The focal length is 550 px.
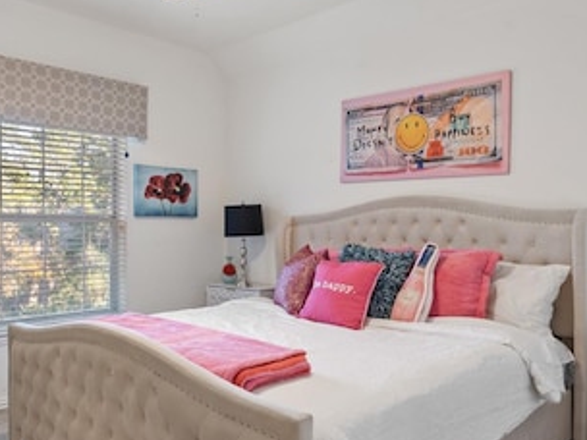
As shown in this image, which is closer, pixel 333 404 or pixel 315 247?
pixel 333 404

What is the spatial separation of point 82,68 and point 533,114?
305 centimetres

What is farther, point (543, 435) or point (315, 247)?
point (315, 247)

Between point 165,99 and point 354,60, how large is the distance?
5.18ft

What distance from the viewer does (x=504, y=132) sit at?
11.1 feet

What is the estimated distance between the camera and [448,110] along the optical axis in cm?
360

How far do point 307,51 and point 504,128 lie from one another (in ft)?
5.55

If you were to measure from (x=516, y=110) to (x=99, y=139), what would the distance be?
291 cm

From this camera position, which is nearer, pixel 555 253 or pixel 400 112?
pixel 555 253

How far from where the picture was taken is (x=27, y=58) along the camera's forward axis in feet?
12.1

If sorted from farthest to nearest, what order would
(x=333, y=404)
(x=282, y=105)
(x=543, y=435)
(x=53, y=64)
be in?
(x=282, y=105) → (x=53, y=64) → (x=543, y=435) → (x=333, y=404)

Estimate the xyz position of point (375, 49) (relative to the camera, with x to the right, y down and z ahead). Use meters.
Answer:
(0.56, -1.19, 3.96)

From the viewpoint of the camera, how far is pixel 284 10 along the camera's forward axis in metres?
3.95

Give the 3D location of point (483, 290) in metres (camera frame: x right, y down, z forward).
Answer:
(1.00, 0.38, 3.02)

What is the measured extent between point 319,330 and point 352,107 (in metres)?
1.89

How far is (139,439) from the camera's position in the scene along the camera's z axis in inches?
74.0

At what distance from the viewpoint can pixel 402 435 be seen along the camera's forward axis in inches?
69.9

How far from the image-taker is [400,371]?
2066 mm

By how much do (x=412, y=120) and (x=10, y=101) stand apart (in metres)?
2.66

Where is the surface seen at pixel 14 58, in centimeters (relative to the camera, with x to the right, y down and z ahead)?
(-187, -107, 358)

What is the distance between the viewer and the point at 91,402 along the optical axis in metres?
2.16

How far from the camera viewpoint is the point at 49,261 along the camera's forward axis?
3.89 meters

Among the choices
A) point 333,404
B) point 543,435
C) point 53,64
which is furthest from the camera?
point 53,64
